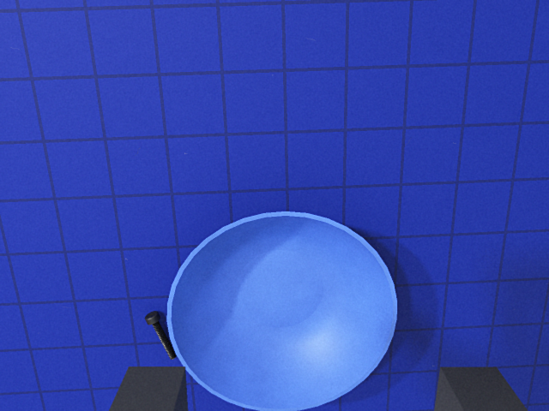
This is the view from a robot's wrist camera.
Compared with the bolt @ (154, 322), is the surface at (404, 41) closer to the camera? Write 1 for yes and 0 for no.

1

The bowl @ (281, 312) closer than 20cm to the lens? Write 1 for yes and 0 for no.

0

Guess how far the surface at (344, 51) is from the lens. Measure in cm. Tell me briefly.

Along the camera's viewing axis, the surface at (344, 51) is 32.1cm out.

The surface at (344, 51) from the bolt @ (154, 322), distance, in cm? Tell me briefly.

Going straight from the surface at (344, 51) to the bolt @ (154, 322) covers 24.8cm.

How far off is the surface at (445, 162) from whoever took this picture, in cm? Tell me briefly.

The surface at (445, 162) sits 35.0cm from the camera.

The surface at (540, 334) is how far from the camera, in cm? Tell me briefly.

In this image, the depth of the surface at (540, 334) is roughly 40.3cm.

